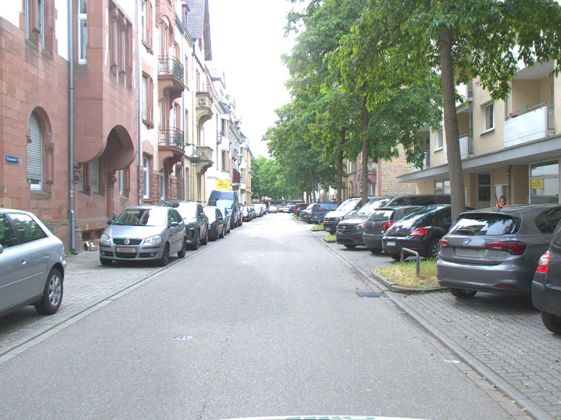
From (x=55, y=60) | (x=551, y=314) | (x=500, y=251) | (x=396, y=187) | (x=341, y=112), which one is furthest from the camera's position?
(x=396, y=187)

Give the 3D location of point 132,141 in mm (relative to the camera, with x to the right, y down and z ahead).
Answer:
(-5368, -2354, 20671)

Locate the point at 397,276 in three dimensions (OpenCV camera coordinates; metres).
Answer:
(2.33, 1.26, 11.16)

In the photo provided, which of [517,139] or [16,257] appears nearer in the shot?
[16,257]

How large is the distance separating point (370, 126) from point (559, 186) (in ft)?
27.4

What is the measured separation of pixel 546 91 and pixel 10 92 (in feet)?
65.6

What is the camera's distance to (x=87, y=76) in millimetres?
17241

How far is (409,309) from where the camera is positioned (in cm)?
859

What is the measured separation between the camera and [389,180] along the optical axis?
4992cm

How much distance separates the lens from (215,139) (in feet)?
187

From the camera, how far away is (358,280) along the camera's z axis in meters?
11.8

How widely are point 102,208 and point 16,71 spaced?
7.31m

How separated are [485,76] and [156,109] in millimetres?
18407

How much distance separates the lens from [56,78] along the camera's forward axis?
1630 cm

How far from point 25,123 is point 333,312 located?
9943 mm

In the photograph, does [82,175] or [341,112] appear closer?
[82,175]

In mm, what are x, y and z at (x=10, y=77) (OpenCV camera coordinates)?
(-6352, -2988, 13564)

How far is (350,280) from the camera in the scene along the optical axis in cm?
1196

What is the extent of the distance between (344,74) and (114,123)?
24.8 ft

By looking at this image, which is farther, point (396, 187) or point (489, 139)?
point (396, 187)

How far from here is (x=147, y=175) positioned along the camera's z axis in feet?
92.8

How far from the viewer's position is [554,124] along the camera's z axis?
1988cm

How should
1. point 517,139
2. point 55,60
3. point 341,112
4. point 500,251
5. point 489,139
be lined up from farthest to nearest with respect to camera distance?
point 341,112 > point 489,139 > point 517,139 > point 55,60 > point 500,251
